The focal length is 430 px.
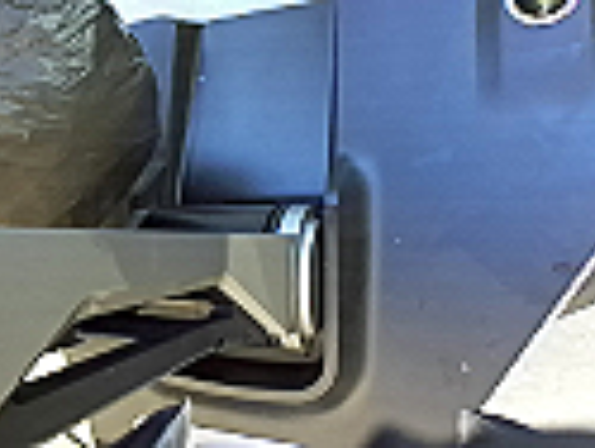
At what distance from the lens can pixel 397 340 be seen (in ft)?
1.228

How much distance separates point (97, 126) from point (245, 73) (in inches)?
10.16

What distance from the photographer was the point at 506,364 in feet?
1.164

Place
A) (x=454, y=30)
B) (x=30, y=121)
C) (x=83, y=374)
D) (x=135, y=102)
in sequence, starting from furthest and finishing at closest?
1. (x=454, y=30)
2. (x=135, y=102)
3. (x=30, y=121)
4. (x=83, y=374)

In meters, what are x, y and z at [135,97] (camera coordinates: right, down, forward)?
(-0.121, -0.094, 0.313)

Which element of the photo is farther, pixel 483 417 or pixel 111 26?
pixel 111 26

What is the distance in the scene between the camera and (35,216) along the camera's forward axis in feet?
0.894

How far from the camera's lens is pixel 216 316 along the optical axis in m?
0.264

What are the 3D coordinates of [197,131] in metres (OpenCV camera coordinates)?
(-0.120, -0.111, 0.509)

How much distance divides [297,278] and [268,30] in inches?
12.92

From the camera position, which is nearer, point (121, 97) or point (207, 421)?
point (121, 97)

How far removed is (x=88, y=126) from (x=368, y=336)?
27.7 centimetres

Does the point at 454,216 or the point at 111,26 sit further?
the point at 454,216

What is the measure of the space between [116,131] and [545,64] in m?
0.348

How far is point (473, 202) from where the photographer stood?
37.3 cm

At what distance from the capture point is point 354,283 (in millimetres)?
383

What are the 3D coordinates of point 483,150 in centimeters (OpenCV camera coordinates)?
(15.6, -6.3, 37.7)

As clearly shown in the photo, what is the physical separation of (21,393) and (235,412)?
0.282 m

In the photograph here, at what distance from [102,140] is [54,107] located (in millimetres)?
43

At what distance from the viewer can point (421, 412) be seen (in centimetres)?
36.7

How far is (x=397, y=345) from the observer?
0.374 m

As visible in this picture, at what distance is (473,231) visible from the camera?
37.1 cm

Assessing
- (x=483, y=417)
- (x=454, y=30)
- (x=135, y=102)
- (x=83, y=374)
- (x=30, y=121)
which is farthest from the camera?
(x=454, y=30)
